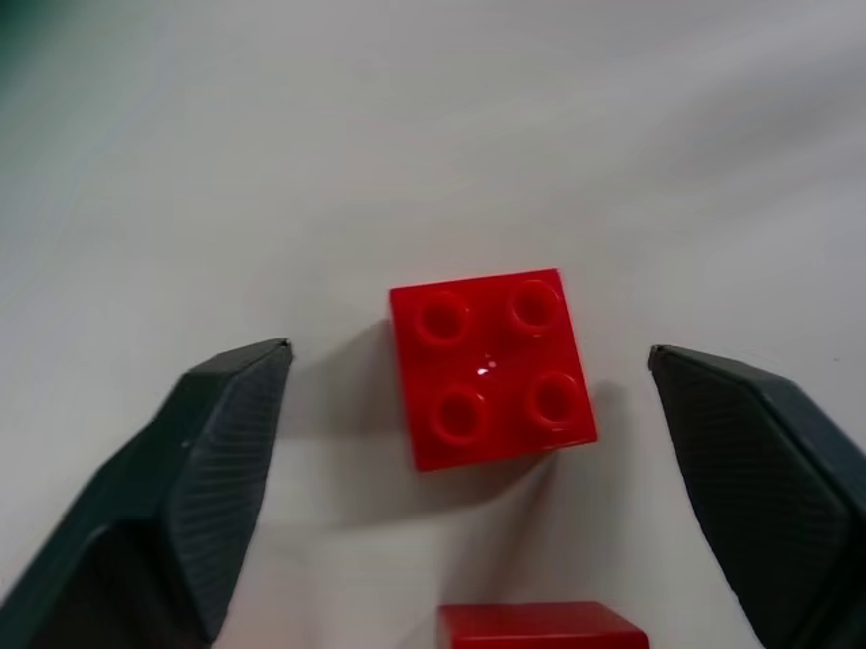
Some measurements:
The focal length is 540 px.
**Question:** Planning a pinch grasp on the red block seen at x=491, y=372: how wide is it? (Unit: m) Number only.
**Answer:** 0.031

